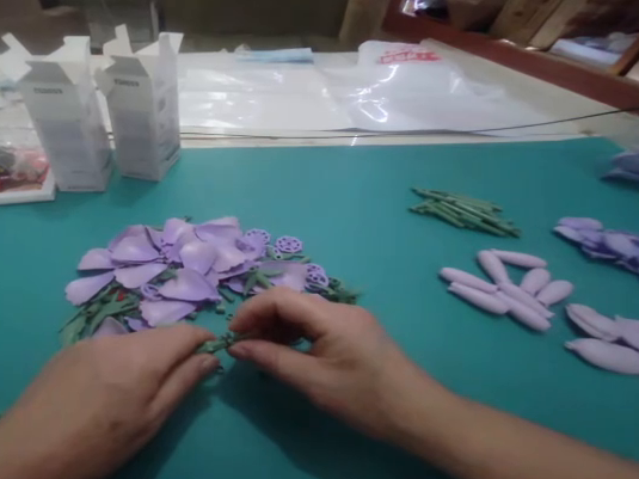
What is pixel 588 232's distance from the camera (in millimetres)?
518

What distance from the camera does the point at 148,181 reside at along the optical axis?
0.448 metres

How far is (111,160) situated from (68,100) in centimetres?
15.9

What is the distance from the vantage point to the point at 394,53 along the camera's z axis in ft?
3.187

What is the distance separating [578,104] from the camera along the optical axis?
2.605 feet

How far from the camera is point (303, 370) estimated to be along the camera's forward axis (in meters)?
0.231

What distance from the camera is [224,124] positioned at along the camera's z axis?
2.017 ft

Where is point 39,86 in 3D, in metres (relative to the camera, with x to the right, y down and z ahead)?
(-0.257, -0.188, 0.271)

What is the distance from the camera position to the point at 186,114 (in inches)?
24.42

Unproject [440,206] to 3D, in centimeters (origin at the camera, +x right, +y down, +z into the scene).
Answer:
(13.3, -5.7, 49.9)

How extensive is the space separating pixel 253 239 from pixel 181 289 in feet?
0.342

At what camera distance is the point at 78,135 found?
0.330 metres

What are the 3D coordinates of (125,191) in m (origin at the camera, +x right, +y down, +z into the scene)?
(-0.245, -0.078, 0.431)

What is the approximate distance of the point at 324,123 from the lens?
0.682 metres
